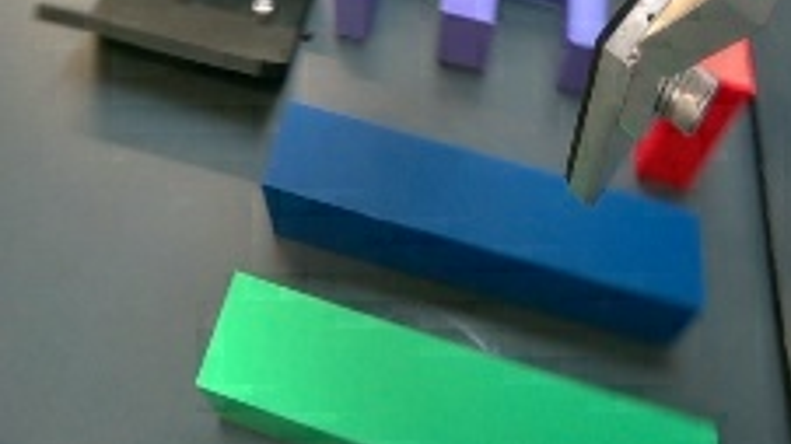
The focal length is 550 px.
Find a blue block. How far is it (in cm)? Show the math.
Pixel: (628, 263)
Opposite edges: (272, 163), (703, 286)
Apparent size = √((703 − 272)² + (286 − 163)²) = 448 px
Real size ≈ 19.6 cm
Distance = focal length × real size / apparent size = 550 × 19.6 / 448 = 24.1 cm
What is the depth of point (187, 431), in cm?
23.3
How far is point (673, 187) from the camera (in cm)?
30.3
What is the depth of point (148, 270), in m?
0.26
